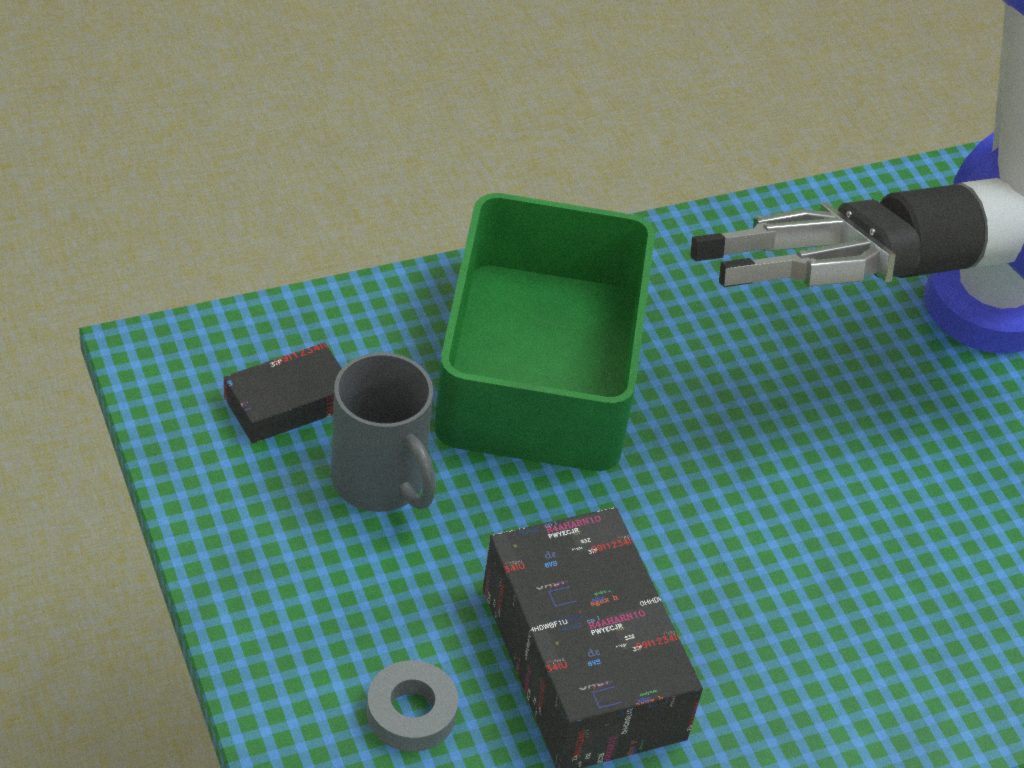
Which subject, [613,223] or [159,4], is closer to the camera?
[613,223]

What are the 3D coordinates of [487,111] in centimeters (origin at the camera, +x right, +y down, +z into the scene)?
(-3.5, -38.8, 290.6)

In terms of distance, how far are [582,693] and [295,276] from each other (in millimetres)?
1336

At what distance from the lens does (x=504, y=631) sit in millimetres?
1508

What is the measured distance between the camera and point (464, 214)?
2.762 metres

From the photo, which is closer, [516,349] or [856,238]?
[856,238]

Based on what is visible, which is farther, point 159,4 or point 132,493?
point 159,4

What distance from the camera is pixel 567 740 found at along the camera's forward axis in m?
1.412

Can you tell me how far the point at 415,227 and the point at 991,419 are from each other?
46.43 inches

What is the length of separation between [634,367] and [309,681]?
0.355 meters

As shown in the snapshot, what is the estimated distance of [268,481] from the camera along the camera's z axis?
5.235ft

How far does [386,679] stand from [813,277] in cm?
42.3

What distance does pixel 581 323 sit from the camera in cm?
173.6

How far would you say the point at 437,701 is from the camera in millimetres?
1454

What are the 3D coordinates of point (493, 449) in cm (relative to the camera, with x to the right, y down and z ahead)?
(-1.5, 5.2, 163.0)

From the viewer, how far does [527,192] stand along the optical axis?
9.193 feet

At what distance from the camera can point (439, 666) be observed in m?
1.497
